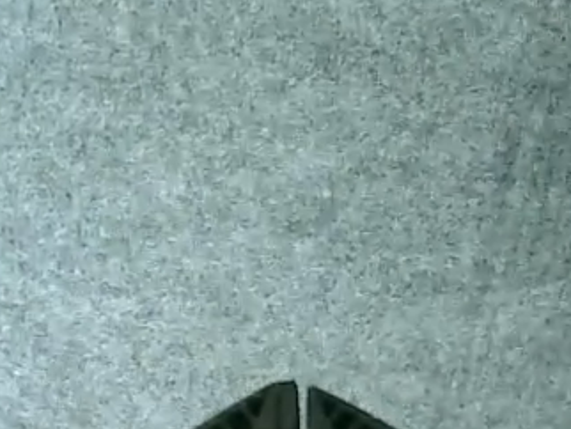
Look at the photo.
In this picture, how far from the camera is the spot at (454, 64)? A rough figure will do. about 10 inches
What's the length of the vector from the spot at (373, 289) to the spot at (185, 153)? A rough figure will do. about 3 inches
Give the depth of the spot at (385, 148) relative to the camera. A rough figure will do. about 10 inches
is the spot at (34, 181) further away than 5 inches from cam yes
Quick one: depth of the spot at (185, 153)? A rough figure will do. about 11 inches
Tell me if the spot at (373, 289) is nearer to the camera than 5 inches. no
